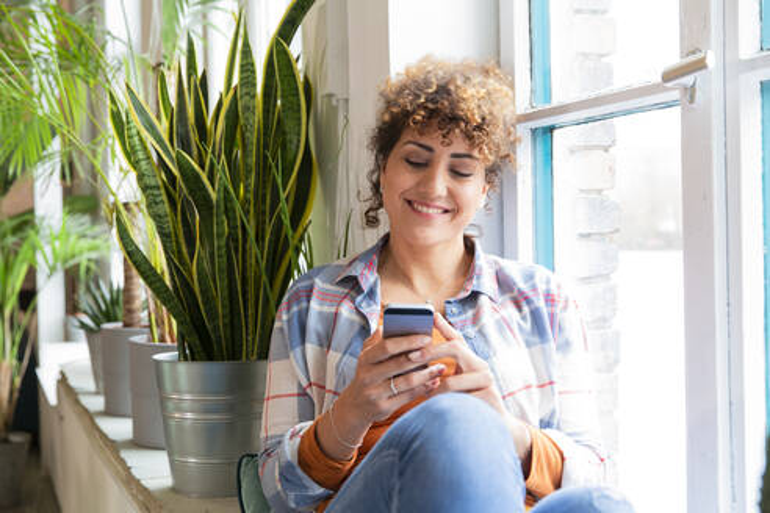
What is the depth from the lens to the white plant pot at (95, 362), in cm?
319.7
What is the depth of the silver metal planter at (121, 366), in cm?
275.6
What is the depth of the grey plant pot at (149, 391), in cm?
229.1
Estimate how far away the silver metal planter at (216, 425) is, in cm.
181.0
